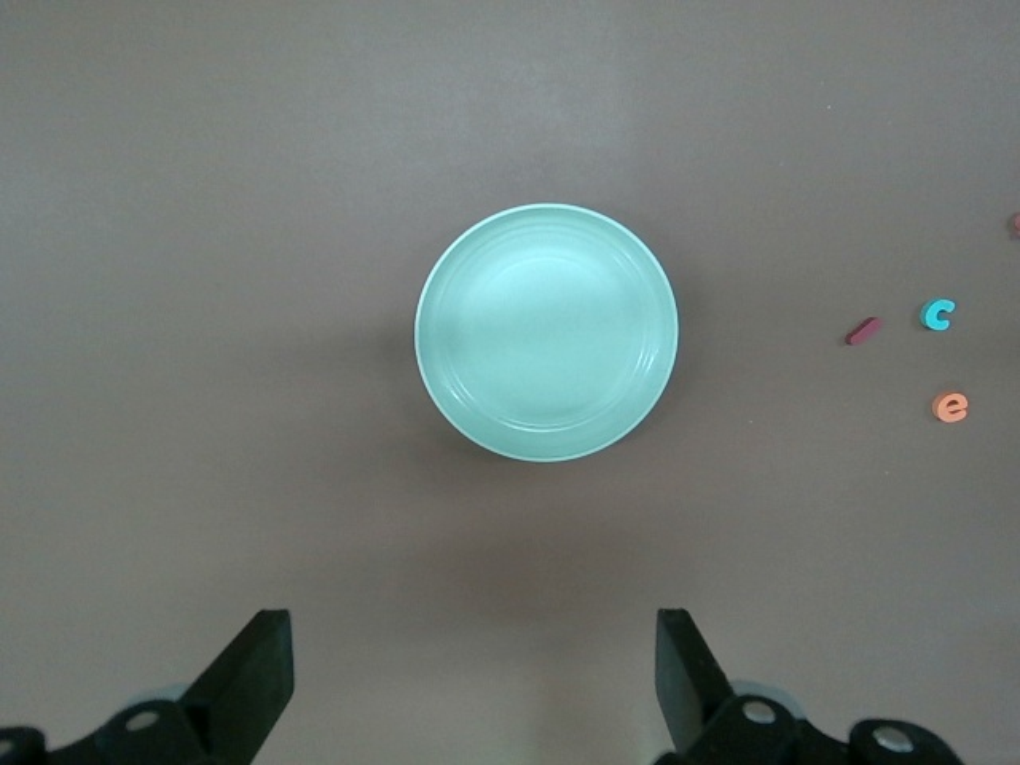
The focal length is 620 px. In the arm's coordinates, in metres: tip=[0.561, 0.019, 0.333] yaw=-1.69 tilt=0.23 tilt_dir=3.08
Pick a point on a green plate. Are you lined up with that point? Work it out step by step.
Green plate: pixel (547, 325)
Where the gripper would land: (494, 335)
Offset right in the image ~ 0.041 m
Offset up in the image ~ 0.006 m
Image right, in the arm's axes = (cos(yaw), sin(yaw)) = (cos(-1.69), sin(-1.69)) = (-0.119, -0.993)
Image up, in the arm's axes = (-sin(yaw), cos(yaw)) = (0.993, -0.119)
Move = offset right * image right + offset up * image up = 0.041 * (-0.119, -0.993) + 0.006 * (0.993, -0.119) = (0.001, -0.041) m
Target = tip + move = (0.561, 0.019) + (0.001, -0.041) = (0.562, -0.022) m
Length of the move = sqrt(0.001**2 + (-0.041)**2) = 0.041 m
Lined up (within 0.02 m)? 0.041 >= 0.02, so no
